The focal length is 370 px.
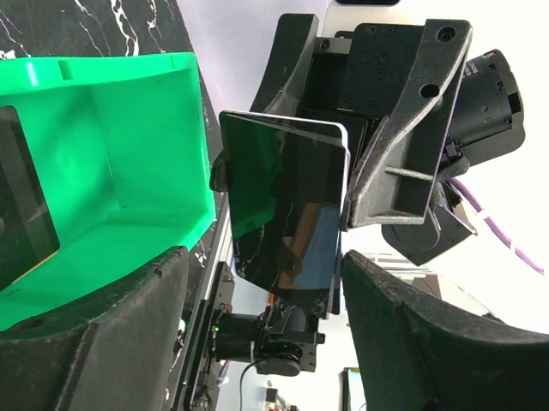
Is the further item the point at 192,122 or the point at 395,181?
the point at 192,122

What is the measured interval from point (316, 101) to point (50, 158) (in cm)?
16.5

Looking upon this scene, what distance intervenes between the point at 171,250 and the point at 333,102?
137 mm

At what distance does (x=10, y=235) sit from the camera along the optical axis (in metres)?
0.187

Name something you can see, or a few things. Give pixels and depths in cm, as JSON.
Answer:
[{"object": "black card", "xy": [280, 188], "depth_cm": 14.5}]

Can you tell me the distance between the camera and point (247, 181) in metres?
0.152

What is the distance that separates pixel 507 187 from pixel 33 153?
2.042 feet

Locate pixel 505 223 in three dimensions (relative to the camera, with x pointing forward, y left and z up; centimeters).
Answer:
(64.2, -39.9, -3.0)

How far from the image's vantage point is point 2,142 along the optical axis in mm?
181

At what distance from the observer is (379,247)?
0.789 meters

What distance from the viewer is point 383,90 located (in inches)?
8.08

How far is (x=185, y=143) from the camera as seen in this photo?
0.254 meters

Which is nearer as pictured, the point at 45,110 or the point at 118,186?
the point at 45,110

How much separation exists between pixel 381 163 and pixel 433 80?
0.058 meters

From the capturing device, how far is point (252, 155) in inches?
5.69

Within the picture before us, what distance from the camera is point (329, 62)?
0.225 m

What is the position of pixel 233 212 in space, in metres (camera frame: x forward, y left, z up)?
(0.166, 0.018, -0.003)

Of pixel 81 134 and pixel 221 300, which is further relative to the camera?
pixel 221 300
